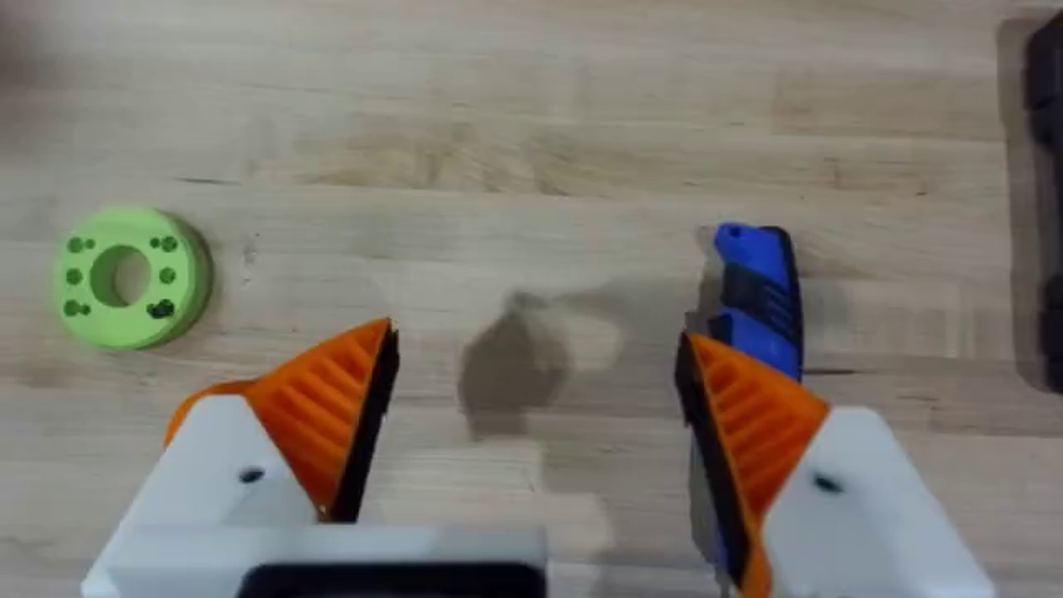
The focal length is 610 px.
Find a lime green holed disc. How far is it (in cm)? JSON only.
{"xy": [128, 276], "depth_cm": 38.4}
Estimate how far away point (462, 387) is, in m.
0.38
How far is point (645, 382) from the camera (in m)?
0.38
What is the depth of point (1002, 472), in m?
0.38
